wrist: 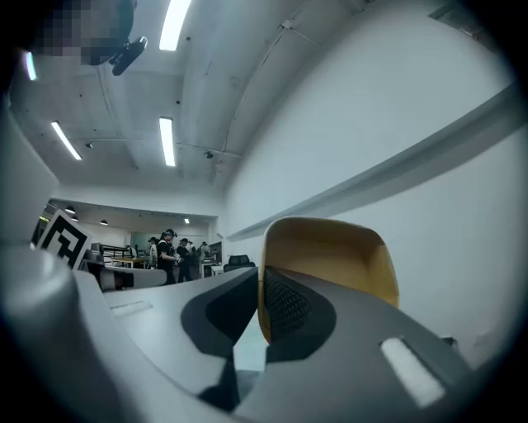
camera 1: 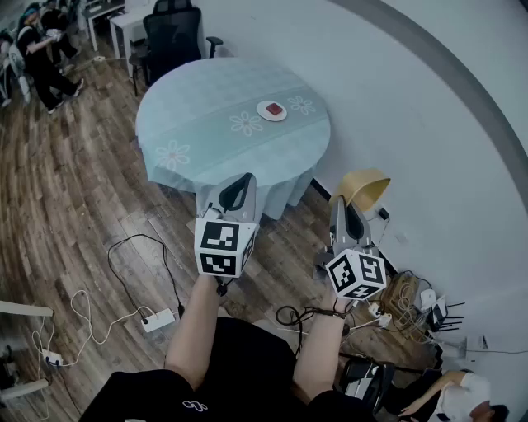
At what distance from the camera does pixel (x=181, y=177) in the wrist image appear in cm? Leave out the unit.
320
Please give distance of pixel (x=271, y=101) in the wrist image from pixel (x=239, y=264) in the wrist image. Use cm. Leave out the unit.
259
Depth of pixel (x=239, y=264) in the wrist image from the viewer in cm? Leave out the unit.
193
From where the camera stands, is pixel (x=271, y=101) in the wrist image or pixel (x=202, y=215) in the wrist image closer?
pixel (x=271, y=101) in the wrist image
